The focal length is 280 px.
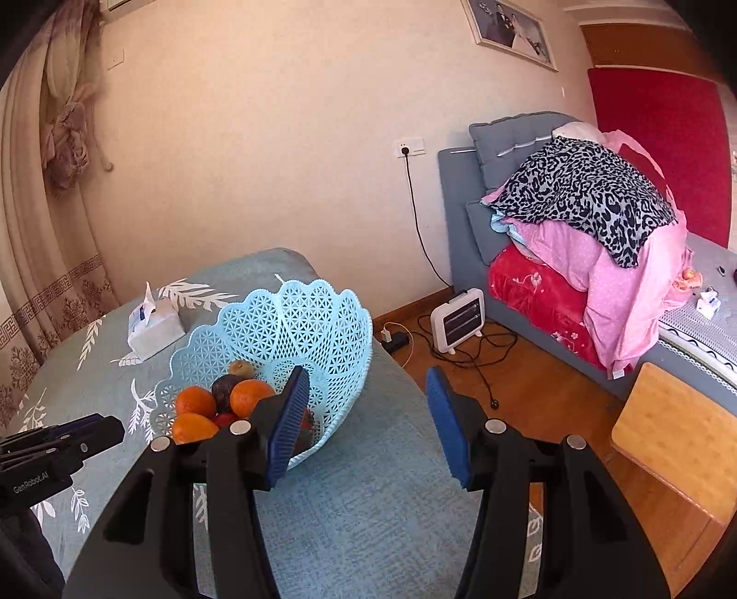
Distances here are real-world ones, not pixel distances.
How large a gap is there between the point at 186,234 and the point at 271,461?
121.9cm

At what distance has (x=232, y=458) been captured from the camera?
6.1 cm

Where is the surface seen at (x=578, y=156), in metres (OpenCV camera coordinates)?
(0.986, -0.674, 0.898)

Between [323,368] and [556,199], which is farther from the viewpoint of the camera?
[556,199]

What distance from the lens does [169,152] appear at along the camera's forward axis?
833 millimetres

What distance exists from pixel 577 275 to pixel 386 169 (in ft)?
3.168

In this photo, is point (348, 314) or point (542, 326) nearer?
point (348, 314)

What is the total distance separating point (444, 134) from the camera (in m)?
1.290

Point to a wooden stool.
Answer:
(677, 433)

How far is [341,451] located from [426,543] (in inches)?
3.62

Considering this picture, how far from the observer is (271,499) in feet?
0.517

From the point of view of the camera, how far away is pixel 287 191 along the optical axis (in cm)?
111.2

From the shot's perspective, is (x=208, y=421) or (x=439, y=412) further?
(x=208, y=421)

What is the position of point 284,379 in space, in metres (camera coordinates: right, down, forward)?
(-0.076, 0.072, 0.254)

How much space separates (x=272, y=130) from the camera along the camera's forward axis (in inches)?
38.76

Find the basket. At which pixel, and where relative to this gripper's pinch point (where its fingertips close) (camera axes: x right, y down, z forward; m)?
(295, 318), offset (-0.073, -0.020, 0.161)

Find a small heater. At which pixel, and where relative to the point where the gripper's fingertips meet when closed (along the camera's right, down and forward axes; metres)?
(459, 318), offset (0.438, 0.038, 1.147)

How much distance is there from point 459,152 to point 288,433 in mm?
1518

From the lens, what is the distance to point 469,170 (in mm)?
1289

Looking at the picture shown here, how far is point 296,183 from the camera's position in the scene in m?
1.116
